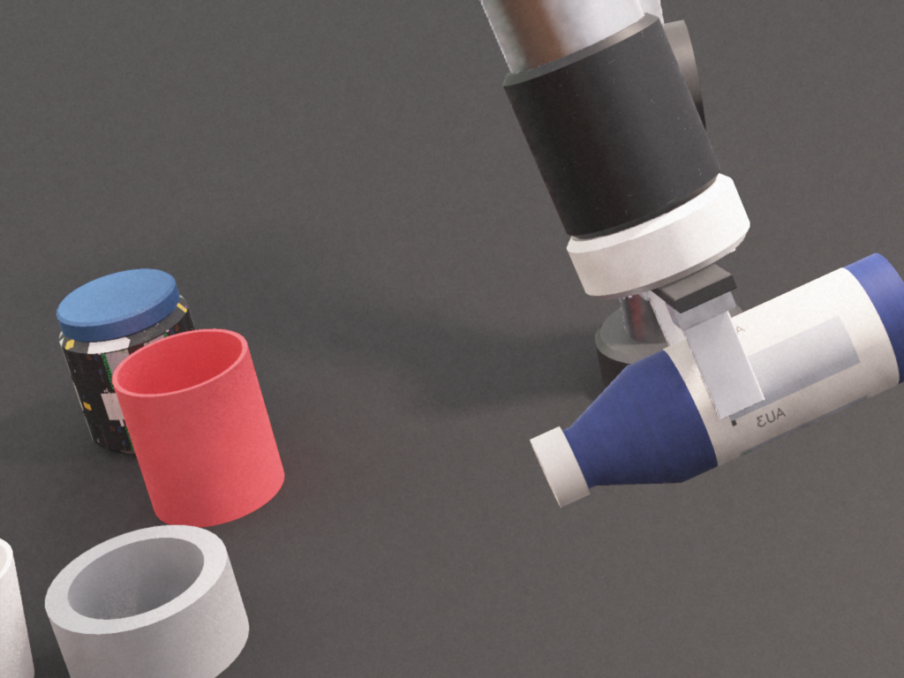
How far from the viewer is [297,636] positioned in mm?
1001

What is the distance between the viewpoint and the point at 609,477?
735mm

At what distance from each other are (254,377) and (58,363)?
31.6cm

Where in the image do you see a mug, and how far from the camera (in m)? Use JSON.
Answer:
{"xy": [199, 427], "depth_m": 1.098}

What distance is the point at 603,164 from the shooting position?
2.278ft

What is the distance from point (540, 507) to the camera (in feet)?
3.504

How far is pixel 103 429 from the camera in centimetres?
122.5

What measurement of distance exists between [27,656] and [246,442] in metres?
0.189

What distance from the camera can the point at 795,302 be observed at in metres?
0.733

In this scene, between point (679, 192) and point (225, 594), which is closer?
point (679, 192)

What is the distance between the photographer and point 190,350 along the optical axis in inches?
45.84

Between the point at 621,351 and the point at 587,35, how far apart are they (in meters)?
0.475

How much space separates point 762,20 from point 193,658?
3.350ft

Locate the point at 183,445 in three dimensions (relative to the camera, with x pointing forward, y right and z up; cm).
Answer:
(110.2, -16.1, -6.4)

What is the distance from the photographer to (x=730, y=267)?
1.300 metres

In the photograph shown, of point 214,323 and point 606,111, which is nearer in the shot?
point 606,111

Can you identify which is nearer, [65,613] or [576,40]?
[576,40]

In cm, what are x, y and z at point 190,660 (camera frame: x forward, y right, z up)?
(97.1, -13.8, -17.0)
